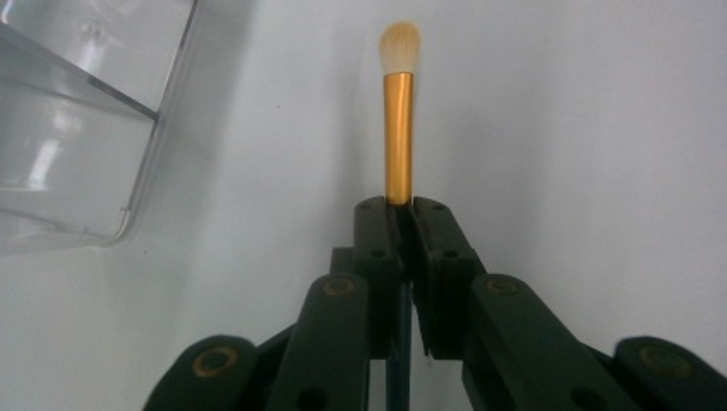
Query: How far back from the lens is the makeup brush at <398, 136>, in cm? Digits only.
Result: 8.7
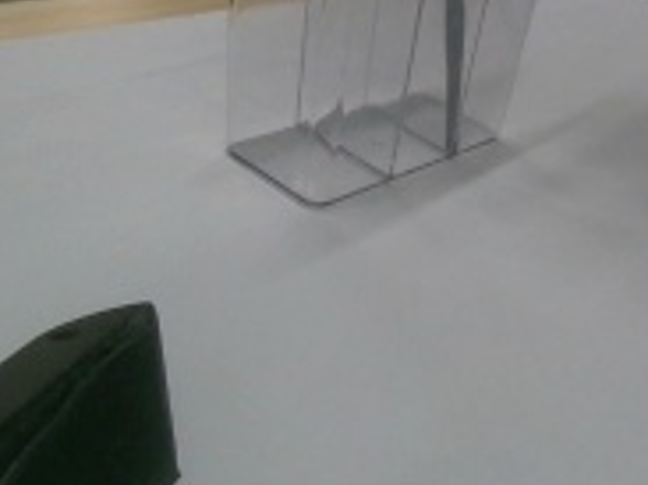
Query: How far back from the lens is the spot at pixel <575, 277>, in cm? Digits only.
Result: 28.6
